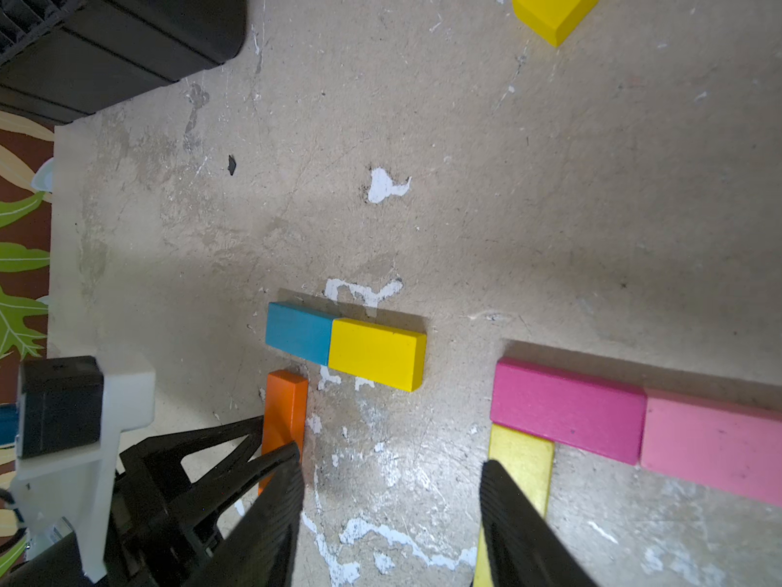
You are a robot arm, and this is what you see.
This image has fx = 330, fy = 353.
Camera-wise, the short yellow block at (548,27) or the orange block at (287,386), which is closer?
The short yellow block

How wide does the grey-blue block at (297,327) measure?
1.2 in

